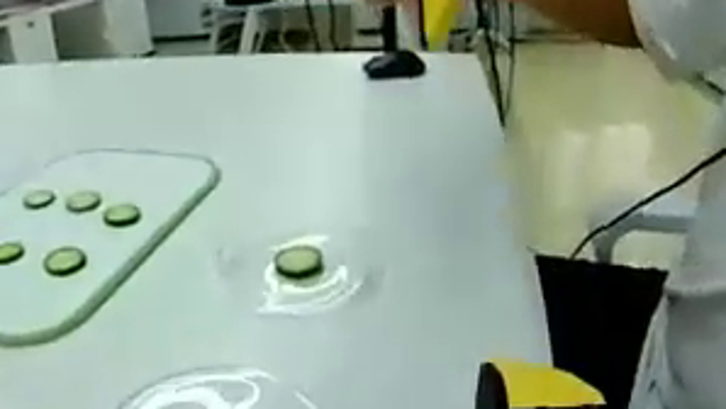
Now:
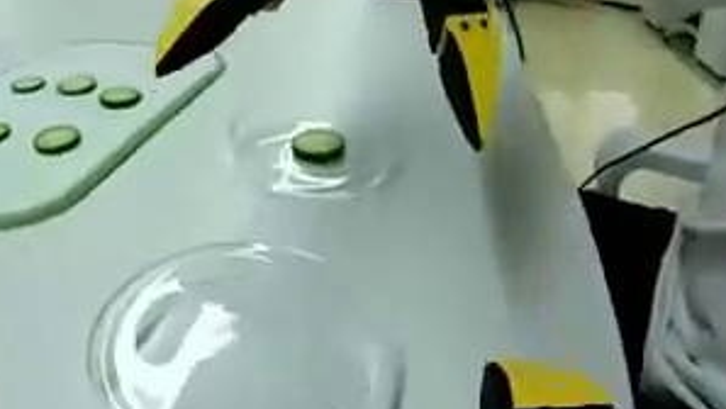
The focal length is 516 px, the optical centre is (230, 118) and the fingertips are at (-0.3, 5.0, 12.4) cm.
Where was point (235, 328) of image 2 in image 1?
out of view
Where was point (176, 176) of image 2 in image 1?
[171, 297]
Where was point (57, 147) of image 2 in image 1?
[65, 268]
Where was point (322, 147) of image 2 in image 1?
[303, 264]
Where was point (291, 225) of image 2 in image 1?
[273, 345]
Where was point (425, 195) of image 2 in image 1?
[397, 302]
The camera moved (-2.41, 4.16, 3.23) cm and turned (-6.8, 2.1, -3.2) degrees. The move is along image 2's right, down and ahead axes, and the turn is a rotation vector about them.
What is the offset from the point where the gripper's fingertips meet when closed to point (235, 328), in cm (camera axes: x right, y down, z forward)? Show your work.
Match in image 1: out of view, so can't triangulate
Depth by eye ≈ 19.0 cm
Right of the camera ≈ 0.2 cm
Down from the camera ≈ 8.2 cm
Offset = (right, down, depth) − fingertips = (0.2, 8.2, 19.0) − (-0.3, 5.0, 12.4) = (0.5, 3.2, 6.6) cm
If I closed now, would that point be between the fingertips? no
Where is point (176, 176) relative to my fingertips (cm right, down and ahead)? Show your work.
Match in image 1: (171, 297)
Lens distortion: too large to triangulate
Depth by eye ≈ 29.7 cm
Right of the camera = (x − centre x) × depth / focal length = (176 − 230) × 29.7 / 516 = -3.1 cm
Down from the camera = (y − centre y) × depth / focal length = (176 − 118) × 29.7 / 516 = 3.3 cm
Offset = (right, down, depth) − fingertips = (-3.1, 3.3, 29.7) − (-0.3, 5.0, 12.4) = (-2.8, -1.7, 17.3) cm
If I closed now, would that point be between the fingertips? no
